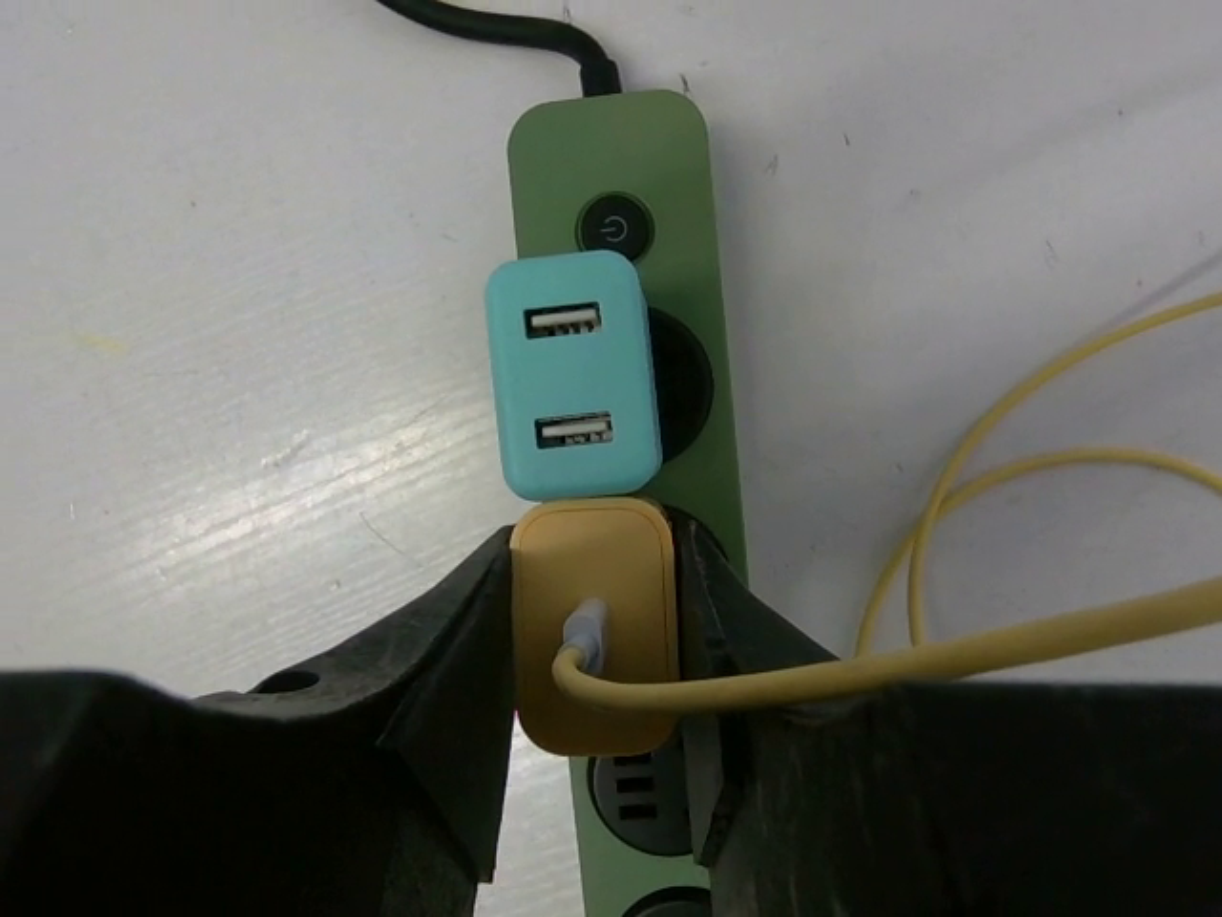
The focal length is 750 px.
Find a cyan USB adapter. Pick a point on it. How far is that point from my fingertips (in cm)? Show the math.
Where the fingertips would meet: pixel (599, 548), depth: about 14.9 cm
Cyan USB adapter: pixel (566, 314), depth: about 11.7 cm
Forward = object depth - fingertip depth = 11.7 - 14.9 = -3.2 cm
Right of the fingertips: about -0.4 cm
Down from the fingertips: about -4.0 cm
Straight-line distance = sqrt(forward^2 + right^2 + down^2) = sqrt((-3.2)^2 + (-0.4)^2 + (-4.0)^2) = 5.1 cm
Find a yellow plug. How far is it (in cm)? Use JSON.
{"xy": [579, 549], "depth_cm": 12.3}
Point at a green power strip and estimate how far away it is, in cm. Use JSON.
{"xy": [608, 170], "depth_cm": 15.3}
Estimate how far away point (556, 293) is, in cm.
11.6
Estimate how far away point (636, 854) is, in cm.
16.2
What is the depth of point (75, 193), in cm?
18.5
